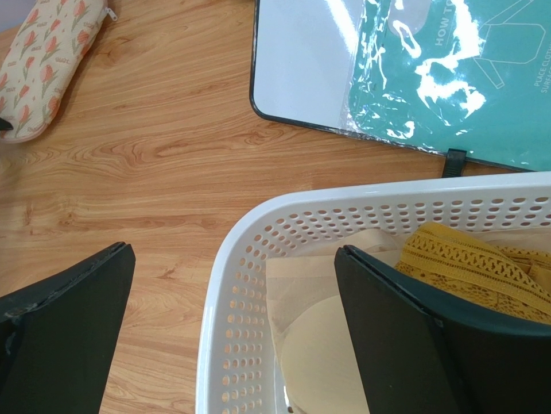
If I'm looking through this camera, how far away is the teal sheet at <476, 78>? (in centimeters)
Answer:
29.2 cm
If I'm looking through this camera, how far away is point <392, 38>? (in centimeters)
Answer:
31.4 cm
If I'm looking through this camera, how far away is the basket at <389, 203>? (in centimeters)
Answer:
27.6 cm
If I'm looking through this camera, how far away is point <231, 372>? (in centimeters)
Answer:
28.6 cm
